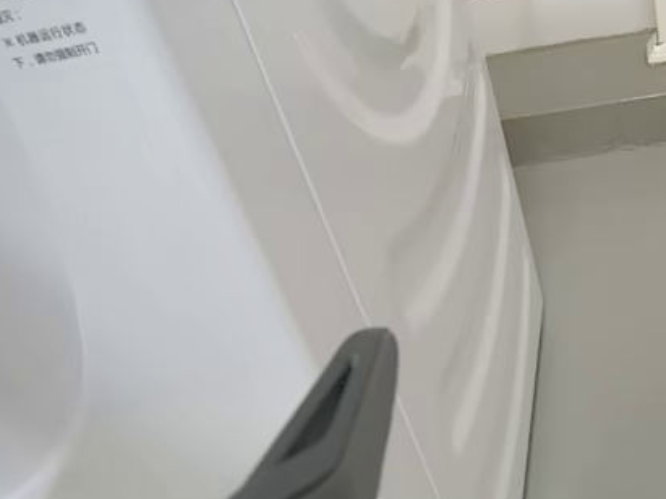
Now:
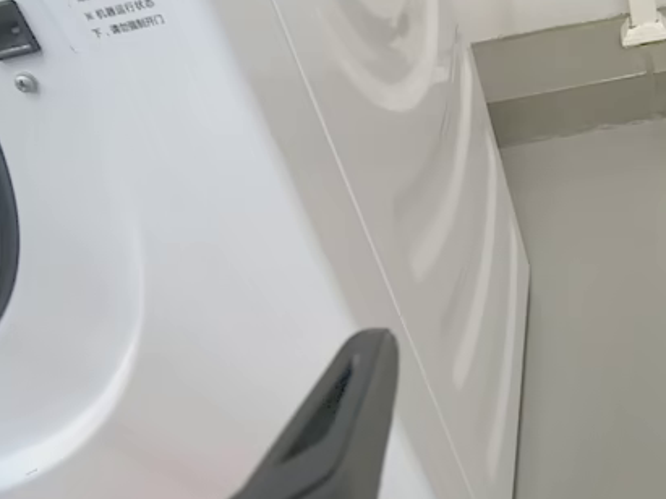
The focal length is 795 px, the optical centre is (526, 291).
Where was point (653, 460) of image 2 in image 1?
out of view
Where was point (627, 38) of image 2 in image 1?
[653, 55]
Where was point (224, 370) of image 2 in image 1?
[182, 445]
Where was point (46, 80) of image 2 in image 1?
out of view
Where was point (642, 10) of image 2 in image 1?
out of view
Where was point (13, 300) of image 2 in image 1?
out of view
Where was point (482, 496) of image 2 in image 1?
out of view
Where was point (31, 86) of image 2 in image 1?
out of view
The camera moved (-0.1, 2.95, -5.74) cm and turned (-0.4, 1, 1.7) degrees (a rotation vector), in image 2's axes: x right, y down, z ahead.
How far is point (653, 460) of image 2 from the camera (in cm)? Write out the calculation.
In image 1: out of view, so can't triangulate
Depth ≈ 67.1 cm
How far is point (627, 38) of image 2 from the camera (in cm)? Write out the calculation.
In image 1: (653, 55)
Lens distortion: small
Without the rotation = (653, 55) rotated by (0.4, -1, -1.7) degrees = (632, 46)
Shift in y = 46 - 38 = 8 px, too small to triangulate
Depth ≈ 123.3 cm
